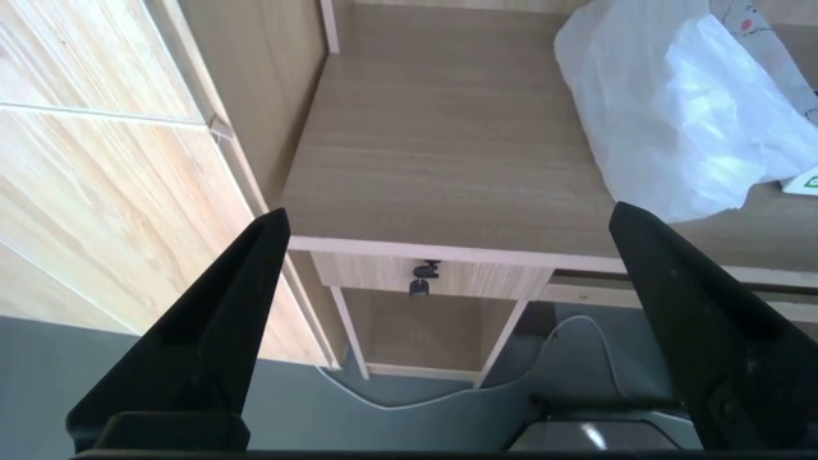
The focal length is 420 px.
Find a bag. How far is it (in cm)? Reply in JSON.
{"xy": [697, 129], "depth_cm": 35.4}
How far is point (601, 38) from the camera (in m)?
0.492
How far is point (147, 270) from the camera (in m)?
0.668
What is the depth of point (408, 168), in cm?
50.4
